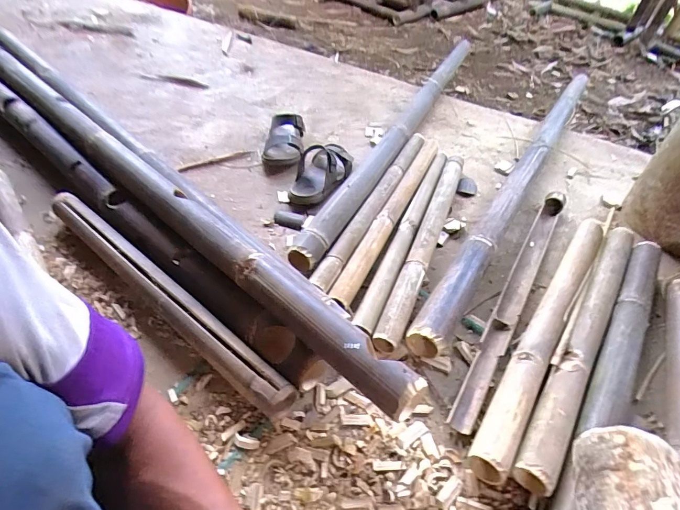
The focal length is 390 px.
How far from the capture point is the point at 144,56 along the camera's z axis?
1.341 meters

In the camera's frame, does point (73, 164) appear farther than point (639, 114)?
No

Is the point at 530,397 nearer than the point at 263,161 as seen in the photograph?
Yes

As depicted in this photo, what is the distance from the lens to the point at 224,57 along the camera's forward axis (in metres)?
1.390

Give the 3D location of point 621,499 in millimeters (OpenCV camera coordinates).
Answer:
(166, 144, 228)

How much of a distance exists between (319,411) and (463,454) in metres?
0.219

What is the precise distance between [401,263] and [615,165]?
0.830 metres

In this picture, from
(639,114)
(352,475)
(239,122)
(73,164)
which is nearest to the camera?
(352,475)

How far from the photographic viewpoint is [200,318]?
0.625 metres

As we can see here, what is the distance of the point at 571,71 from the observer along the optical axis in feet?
6.595

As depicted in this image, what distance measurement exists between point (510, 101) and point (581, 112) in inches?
11.99

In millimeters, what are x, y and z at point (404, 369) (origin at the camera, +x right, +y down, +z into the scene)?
(84, 150, 507)

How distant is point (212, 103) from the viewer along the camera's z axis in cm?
118.5

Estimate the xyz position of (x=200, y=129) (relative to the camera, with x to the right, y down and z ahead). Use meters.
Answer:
(-0.389, -0.351, 1.087)

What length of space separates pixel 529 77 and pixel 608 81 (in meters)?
0.408

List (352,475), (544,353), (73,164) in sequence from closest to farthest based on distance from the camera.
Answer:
(352,475) < (544,353) < (73,164)

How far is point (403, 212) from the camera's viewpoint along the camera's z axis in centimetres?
87.3

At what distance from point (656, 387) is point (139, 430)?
0.787 metres

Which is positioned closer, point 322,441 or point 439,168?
point 322,441

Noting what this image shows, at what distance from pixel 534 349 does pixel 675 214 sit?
20.88 inches

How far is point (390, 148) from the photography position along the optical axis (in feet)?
3.383

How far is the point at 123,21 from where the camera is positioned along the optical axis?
148.3 cm

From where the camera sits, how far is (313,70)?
4.500 feet
